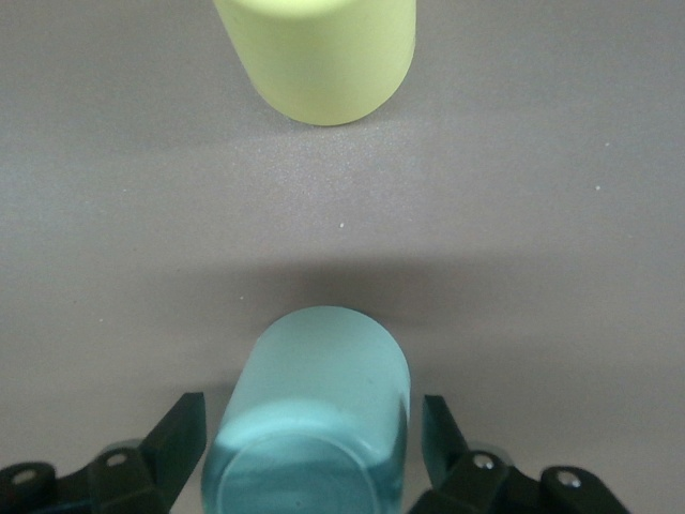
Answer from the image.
Input: From the fingertips, how would one move along the gripper's axes to arrive at the yellow cup at (324, 59)? Give it in m. Leave out the unit. Use signs: + is right and down and forward.
Output: [0.004, -0.124, -0.025]
